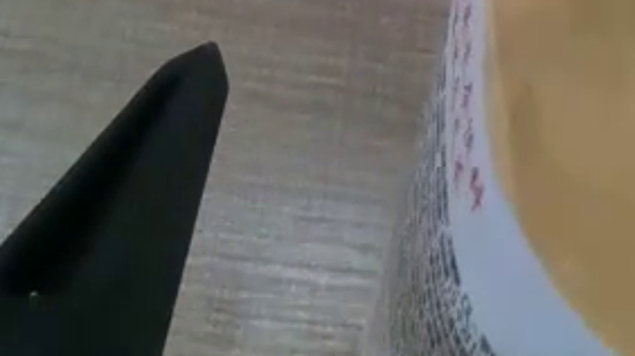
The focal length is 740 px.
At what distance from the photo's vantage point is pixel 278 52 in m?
0.189

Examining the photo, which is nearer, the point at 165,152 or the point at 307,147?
the point at 165,152

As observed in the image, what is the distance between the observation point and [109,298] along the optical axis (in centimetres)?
8.6

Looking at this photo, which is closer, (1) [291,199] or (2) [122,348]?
(2) [122,348]

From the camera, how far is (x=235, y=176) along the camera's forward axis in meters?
0.176

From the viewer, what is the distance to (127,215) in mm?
91

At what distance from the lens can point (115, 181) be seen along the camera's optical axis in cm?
9.2

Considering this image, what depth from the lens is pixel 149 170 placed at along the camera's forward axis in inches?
3.79

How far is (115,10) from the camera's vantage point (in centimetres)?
19.0

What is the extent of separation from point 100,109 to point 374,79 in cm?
6.5

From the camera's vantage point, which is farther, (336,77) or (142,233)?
(336,77)

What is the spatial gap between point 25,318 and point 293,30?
0.411 feet

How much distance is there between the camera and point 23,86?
0.182 metres

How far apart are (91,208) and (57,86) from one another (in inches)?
4.04

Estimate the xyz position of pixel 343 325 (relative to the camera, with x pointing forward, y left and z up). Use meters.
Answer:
(0.166, -0.007, -0.032)

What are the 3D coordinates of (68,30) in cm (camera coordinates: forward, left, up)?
(18.8, 5.9, 3.6)

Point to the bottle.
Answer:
[442, 262]
